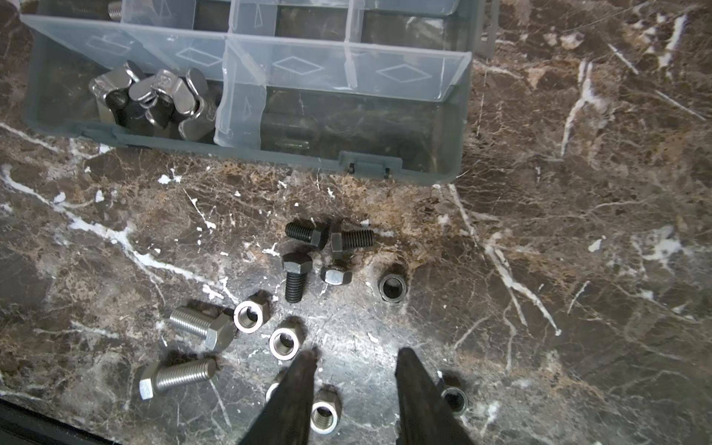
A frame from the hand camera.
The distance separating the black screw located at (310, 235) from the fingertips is 11.0 cm.
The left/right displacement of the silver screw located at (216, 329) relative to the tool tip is 10.4 cm left.
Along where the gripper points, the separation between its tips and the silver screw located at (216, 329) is 7.0 cm.
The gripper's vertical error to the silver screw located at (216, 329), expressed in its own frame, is 6.3 cm down.
